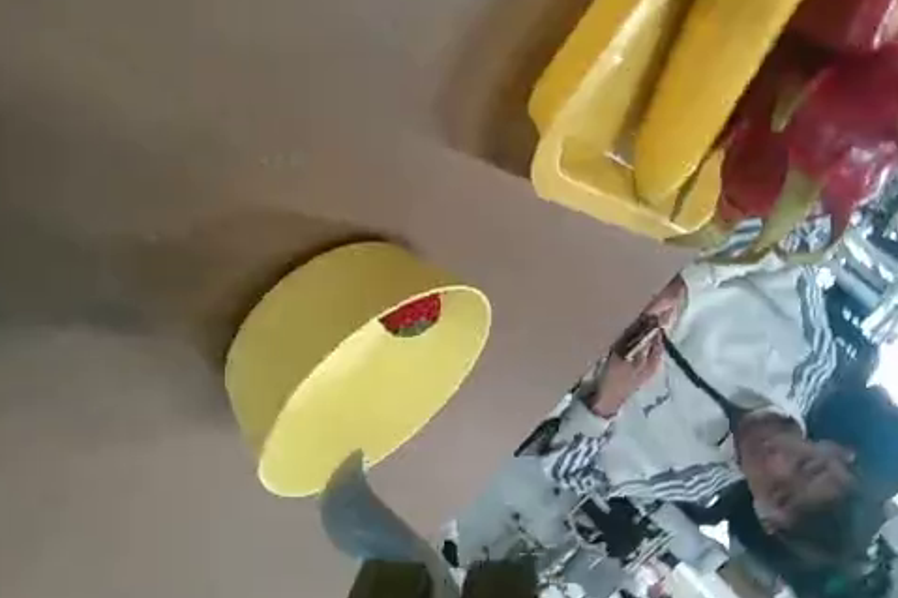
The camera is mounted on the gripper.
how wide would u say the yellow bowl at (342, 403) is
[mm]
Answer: 98 mm
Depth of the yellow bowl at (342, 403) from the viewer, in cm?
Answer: 34.3 cm
